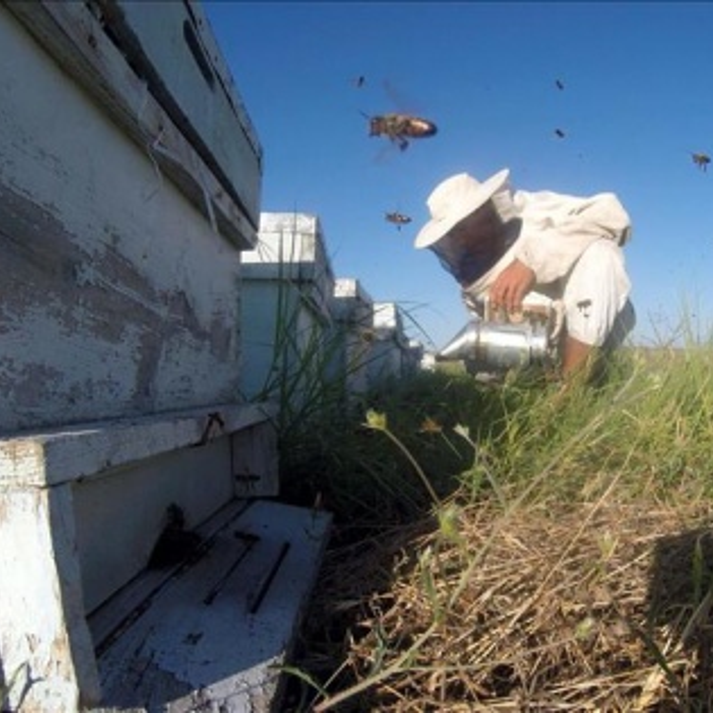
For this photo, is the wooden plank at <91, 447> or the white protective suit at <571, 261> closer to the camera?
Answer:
The wooden plank
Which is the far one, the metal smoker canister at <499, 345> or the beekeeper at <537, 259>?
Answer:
The beekeeper
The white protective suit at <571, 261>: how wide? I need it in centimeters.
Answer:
About 47 cm
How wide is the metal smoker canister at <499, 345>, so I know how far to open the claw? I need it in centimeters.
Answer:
About 10 cm
